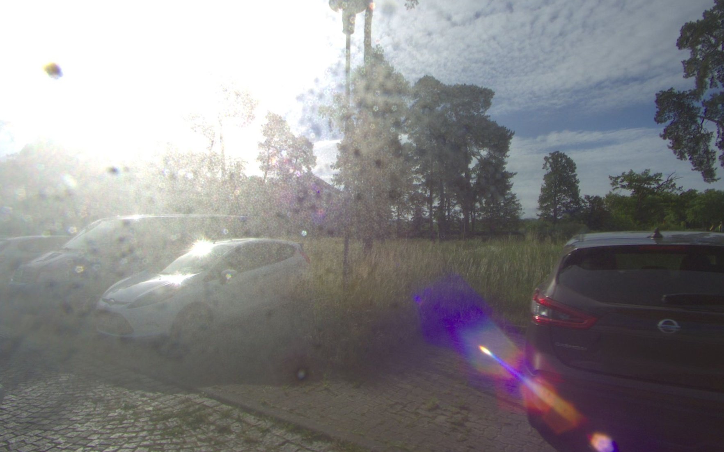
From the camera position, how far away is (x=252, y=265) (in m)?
7.49

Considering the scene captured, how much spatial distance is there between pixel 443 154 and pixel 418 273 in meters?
41.1

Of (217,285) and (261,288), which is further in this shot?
(261,288)

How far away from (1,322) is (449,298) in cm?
828

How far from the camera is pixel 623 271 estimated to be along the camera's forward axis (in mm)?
2867

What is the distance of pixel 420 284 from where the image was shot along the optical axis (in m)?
6.97

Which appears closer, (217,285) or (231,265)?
(217,285)

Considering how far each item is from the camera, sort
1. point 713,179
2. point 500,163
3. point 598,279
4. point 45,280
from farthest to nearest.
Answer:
point 500,163 → point 713,179 → point 45,280 → point 598,279

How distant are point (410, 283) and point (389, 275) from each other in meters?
0.68

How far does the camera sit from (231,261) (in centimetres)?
788

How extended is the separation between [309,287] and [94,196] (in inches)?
1083

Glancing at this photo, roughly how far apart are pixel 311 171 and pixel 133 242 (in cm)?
5805

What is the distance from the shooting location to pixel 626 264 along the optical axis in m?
2.81

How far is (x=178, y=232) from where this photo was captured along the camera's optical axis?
27.4ft

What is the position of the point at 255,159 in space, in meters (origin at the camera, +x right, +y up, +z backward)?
(-18.39, 11.08, -69.60)

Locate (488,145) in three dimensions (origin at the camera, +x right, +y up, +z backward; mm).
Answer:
(15329, 9344, -48849)

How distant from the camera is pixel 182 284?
5.90 meters

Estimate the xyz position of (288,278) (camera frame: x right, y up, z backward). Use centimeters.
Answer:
(-139, -96, -763)

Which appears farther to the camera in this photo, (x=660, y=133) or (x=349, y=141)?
(x=660, y=133)

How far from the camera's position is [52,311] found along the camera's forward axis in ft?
21.6

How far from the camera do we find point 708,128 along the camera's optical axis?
36412 mm

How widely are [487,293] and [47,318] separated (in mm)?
8261

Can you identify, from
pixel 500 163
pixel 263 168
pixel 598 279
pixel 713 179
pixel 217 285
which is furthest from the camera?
pixel 263 168
